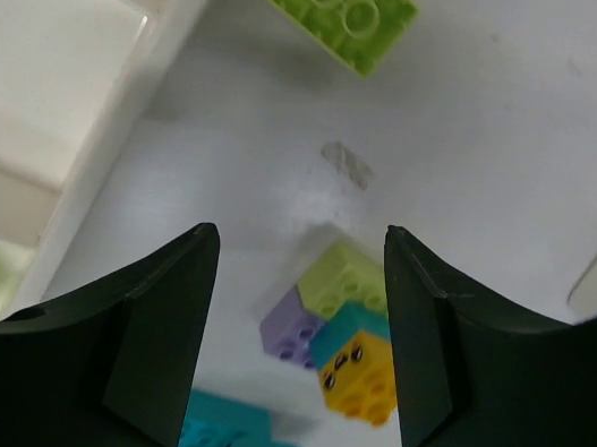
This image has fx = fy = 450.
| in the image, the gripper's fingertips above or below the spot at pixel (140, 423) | above |
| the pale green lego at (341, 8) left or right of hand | right |
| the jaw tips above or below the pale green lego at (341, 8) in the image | below |
